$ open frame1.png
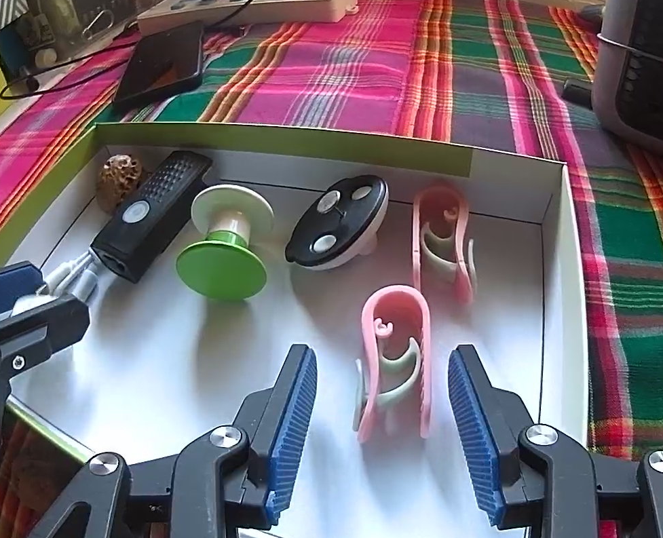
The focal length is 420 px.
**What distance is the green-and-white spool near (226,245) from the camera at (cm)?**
13.5 centimeters.

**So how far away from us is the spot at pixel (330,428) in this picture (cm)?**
12.7 centimeters.

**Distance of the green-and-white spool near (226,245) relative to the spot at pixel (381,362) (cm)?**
6.2 centimeters.

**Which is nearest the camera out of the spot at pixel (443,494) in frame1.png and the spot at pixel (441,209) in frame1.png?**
The spot at pixel (443,494) in frame1.png.

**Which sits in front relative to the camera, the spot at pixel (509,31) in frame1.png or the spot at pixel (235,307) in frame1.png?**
The spot at pixel (235,307) in frame1.png.

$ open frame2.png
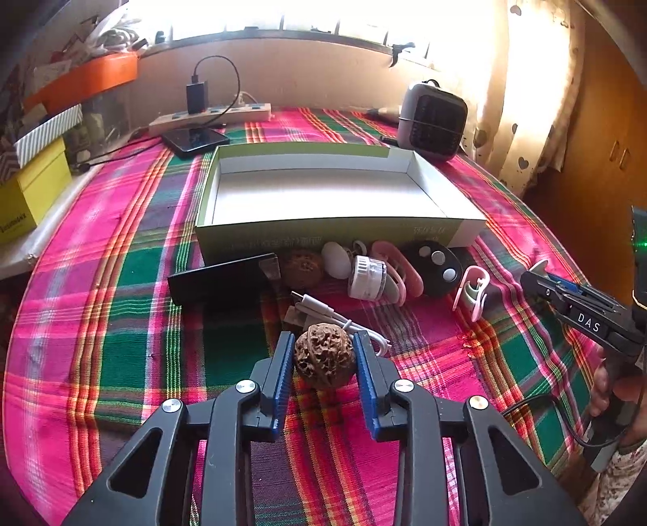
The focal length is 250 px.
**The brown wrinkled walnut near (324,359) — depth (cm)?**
10.5 centimeters.

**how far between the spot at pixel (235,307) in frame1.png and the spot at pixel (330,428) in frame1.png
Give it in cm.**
5.9 centimeters.

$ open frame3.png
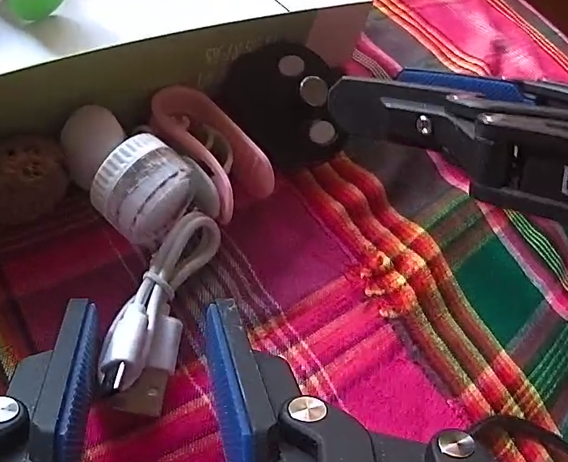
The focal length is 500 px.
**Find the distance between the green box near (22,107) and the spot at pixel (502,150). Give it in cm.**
12.6 centimeters.

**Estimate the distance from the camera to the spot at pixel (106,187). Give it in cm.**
12.2 centimeters.

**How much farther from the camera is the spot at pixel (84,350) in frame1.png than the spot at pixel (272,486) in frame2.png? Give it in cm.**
6.9 centimeters.

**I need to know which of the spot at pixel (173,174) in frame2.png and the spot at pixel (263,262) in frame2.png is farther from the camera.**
The spot at pixel (173,174) in frame2.png.

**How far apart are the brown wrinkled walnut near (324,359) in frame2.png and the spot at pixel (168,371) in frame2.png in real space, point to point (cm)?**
8.9 centimeters.

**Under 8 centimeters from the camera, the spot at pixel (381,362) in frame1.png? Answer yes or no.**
No.

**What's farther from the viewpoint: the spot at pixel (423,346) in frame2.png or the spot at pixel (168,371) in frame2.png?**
The spot at pixel (423,346) in frame2.png.

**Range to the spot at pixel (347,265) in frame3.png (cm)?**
15.9 centimeters.

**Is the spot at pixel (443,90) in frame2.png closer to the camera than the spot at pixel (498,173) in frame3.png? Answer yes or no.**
No.

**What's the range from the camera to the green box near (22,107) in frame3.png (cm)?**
12.5 centimeters.

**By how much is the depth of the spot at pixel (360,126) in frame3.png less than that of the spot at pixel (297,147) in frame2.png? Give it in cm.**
9.2 centimeters.

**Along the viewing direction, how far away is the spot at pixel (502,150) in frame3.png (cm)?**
9.9 centimeters.

